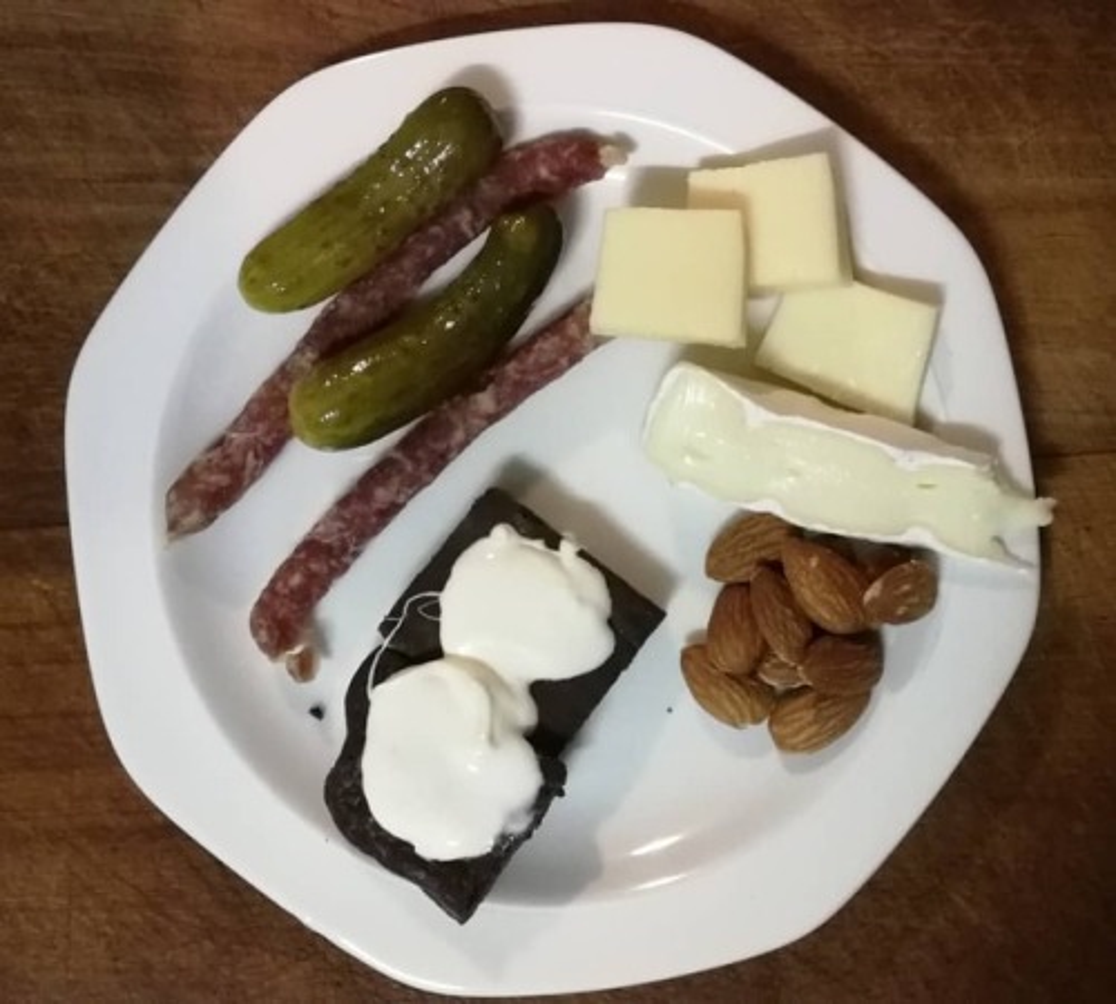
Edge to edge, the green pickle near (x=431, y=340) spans 0.8 inches.
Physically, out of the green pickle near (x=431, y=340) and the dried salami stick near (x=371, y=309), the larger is the dried salami stick.
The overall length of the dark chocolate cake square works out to 3.5 inches.
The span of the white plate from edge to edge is 9.2 inches.
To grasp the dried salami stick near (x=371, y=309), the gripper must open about 0.4 inches.
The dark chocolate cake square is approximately 2.0 inches in width.
